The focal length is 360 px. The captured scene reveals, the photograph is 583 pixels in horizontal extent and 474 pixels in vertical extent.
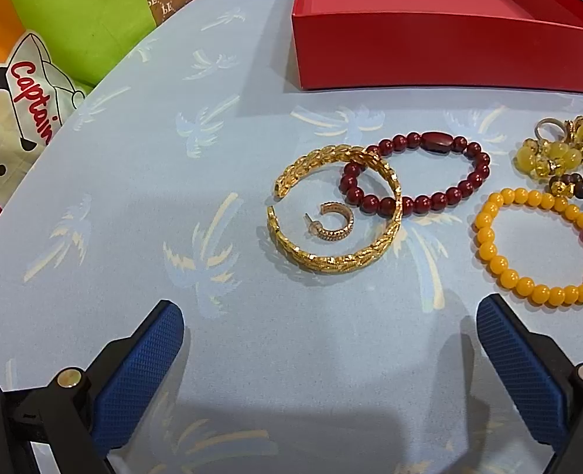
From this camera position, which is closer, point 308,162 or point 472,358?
point 472,358

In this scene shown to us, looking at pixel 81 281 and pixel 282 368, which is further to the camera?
pixel 81 281

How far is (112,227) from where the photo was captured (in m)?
0.164

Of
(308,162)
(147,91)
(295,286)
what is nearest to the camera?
(295,286)

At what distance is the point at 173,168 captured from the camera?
7.17 inches

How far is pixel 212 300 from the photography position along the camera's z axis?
0.137 meters

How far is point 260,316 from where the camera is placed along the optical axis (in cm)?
13.1

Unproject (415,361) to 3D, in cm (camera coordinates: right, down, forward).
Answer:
(4.1, 4.4, 11.3)

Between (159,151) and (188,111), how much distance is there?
3.6cm

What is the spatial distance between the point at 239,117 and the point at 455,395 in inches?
6.95

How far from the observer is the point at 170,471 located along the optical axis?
0.329 feet

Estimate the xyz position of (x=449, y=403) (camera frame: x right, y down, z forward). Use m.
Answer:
(0.050, 0.057, 0.102)

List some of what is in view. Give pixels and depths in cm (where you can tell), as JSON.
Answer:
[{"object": "dark red bead bracelet", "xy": [443, 199]}, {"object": "empty red box", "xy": [455, 60], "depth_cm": 17.5}, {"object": "light blue palm-print cloth", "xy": [121, 188], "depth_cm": 17.8}, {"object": "gold leaf bangle", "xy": [366, 259]}, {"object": "yellow bead bracelet", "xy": [531, 288]}, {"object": "small gold earring", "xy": [333, 217], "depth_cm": 15.2}]

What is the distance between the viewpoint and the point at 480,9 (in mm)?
265

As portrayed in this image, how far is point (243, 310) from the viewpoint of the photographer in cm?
13.3

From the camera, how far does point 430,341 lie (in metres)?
0.116

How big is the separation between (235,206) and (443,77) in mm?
144

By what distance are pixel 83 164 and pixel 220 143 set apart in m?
0.093
